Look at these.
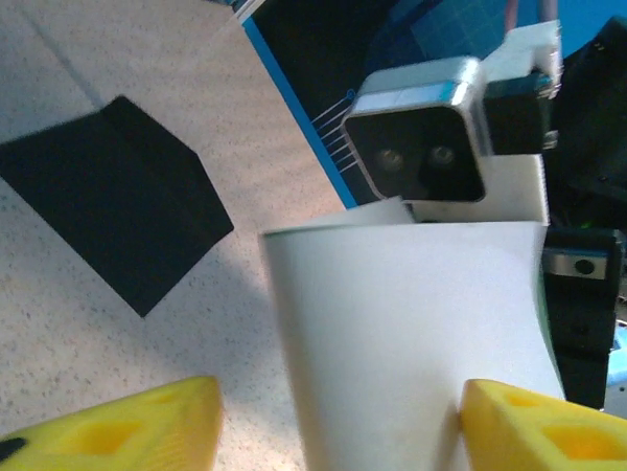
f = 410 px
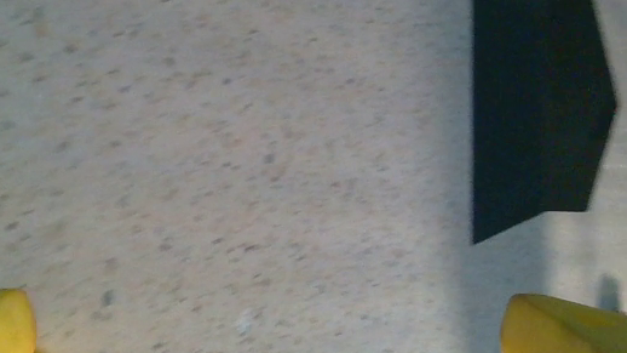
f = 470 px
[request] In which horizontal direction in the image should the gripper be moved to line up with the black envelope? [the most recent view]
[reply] right
